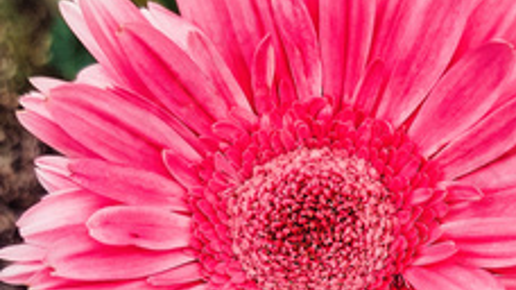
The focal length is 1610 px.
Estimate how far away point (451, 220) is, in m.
0.247
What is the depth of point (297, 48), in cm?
24.7
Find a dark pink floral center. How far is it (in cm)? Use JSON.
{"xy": [308, 218], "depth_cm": 26.9}
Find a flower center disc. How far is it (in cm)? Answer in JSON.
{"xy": [311, 225], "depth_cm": 26.9}
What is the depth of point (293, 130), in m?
0.263
